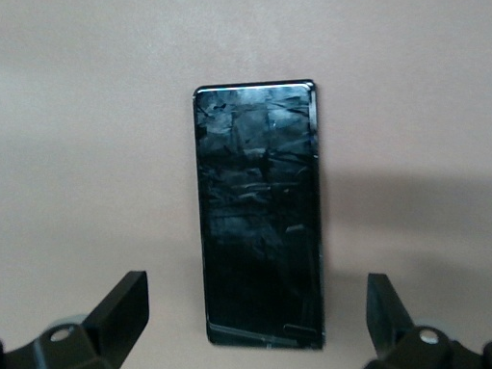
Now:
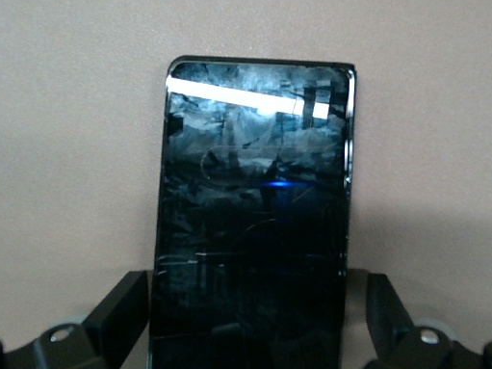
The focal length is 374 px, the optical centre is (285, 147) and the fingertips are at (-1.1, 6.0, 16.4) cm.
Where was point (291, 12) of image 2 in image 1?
[269, 43]
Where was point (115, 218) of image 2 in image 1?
[172, 193]
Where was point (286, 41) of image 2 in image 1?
[268, 64]
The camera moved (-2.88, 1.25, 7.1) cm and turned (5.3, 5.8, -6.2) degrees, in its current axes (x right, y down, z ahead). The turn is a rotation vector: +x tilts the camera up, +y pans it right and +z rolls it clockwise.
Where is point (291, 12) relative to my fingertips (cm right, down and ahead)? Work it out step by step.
Same point in image 1: (269, 43)
Lens distortion: small
Corrected for the turn = (269, 43) rotated by (-5.3, -5.8, 6.2) degrees = (241, 76)
Parallax in y = 76 - 12 = 64 px
Pixels from centre = 76 - 147 = -71 px
Depth = (focal length · move down - pixels from centre · move ahead) / parallax = (374 · 1.25 - (-71) · 7.1) / 64 = (467.5 - (-504.1)) / 64 = 971.6 / 64 = 15.2 cm
Right of the camera = (x - centre x) · depth / focal length = (291 - 285) · 15.2 / 374 = 0.2 cm
Down from the camera = (y - centre y) · depth / focal length = (12 - 147) · 15.2 / 374 = -5.5 cm
Offset = (right, down, depth) - fingertips = (0.2, -5.5, 15.2) - (-1.1, 6.0, 16.4) = (1.3, -11.5, -1.2) cm
If I closed now, would that point be between the fingertips? no
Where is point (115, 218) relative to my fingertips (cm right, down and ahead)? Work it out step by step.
Same point in image 1: (172, 193)
Lens distortion: small
Corrected for the turn = (172, 193) rotated by (-5.3, -5.8, 6.2) degrees = (121, 216)
Parallax in x = 121 - 115 = 6 px, too small to triangulate
Estimated depth ≈ 15.0 cm
Right of the camera = (x - centre x) · depth / focal length = (115 - 285) · 15.0 / 374 = -6.8 cm
Down from the camera = (y - centre y) · depth / focal length = (218 - 147) · 15.0 / 374 = 2.8 cm
Offset = (right, down, depth) - fingertips = (-6.8, 2.8, 15.0) - (-1.1, 6.0, 16.4) = (-5.7, -3.2, -1.4) cm
If I closed now, would that point be between the fingertips? no
